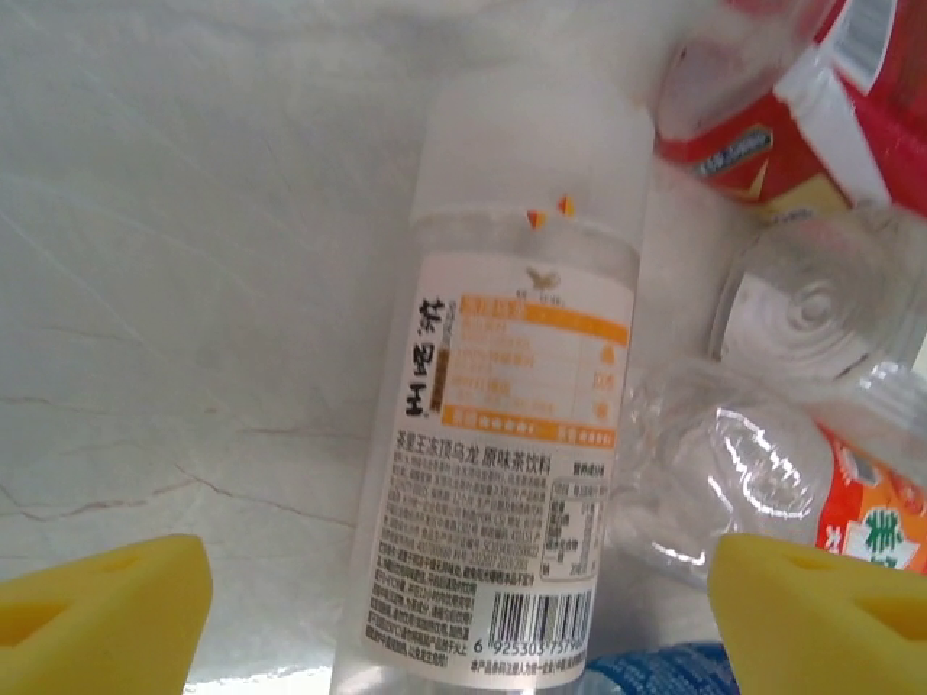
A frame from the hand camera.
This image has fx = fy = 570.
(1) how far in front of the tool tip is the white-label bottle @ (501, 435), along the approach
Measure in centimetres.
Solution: around 2.4 centimetres
